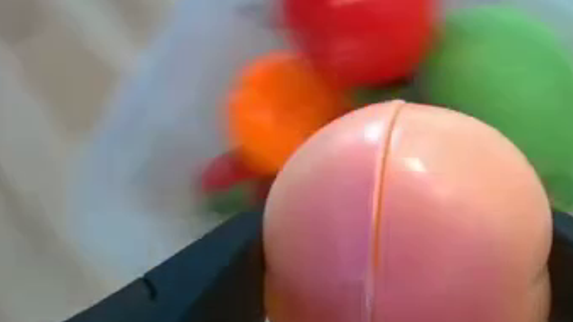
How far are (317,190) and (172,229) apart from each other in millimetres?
207

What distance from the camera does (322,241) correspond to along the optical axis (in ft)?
0.282

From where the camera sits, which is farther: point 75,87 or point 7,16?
point 7,16

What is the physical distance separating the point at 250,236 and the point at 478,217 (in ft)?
0.119

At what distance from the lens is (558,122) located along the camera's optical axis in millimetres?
173

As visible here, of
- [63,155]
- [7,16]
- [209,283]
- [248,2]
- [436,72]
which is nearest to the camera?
[209,283]

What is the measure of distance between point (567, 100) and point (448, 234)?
12.1 cm

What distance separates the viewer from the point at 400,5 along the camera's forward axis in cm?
17.5

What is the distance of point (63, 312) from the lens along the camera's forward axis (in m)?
0.305

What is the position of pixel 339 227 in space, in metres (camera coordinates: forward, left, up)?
(0.085, -0.008, -0.010)

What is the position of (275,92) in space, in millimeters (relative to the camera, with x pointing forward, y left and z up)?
(210, 3, 26)

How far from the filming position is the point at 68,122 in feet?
1.043

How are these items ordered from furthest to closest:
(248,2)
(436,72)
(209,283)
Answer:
(248,2), (436,72), (209,283)

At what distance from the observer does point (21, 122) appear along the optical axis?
0.332 m

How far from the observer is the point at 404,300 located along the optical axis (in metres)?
0.082

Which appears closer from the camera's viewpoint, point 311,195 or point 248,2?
point 311,195

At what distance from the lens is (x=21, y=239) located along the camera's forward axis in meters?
0.322

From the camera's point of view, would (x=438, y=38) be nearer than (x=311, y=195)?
No

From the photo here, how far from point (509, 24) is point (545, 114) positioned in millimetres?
33

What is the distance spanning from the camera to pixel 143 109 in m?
0.299

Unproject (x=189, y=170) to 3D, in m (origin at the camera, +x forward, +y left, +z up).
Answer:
(0.284, 0.047, -0.004)

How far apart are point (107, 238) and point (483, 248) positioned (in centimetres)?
25.1

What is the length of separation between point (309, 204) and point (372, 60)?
102mm
